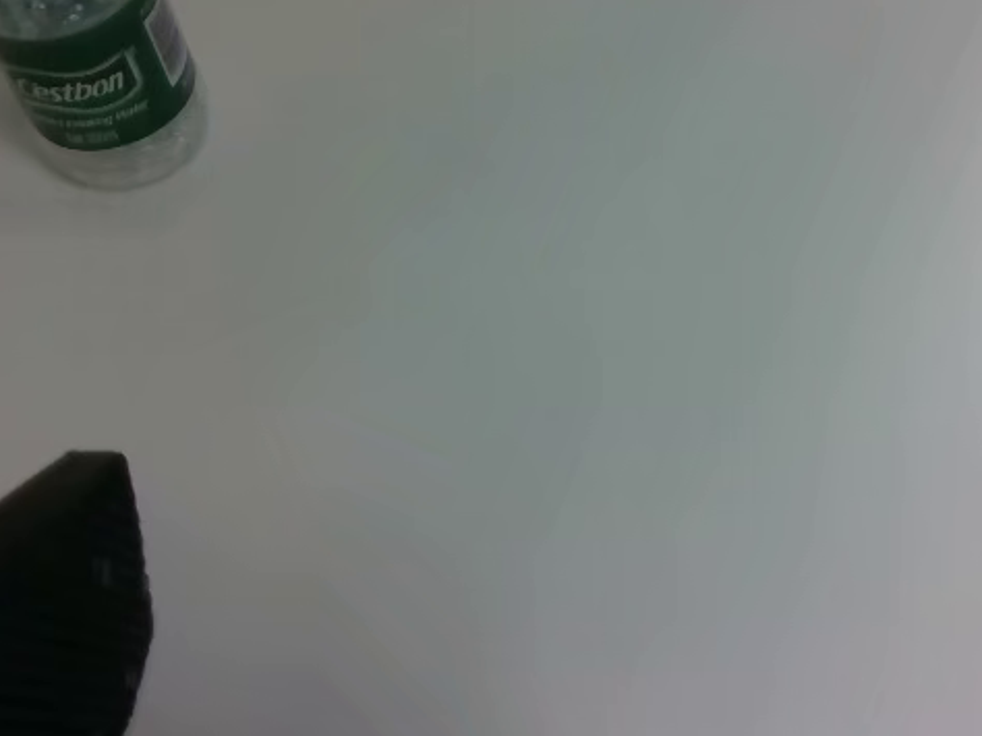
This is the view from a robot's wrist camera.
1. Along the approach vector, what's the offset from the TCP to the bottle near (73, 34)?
260mm
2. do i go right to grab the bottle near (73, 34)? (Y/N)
N
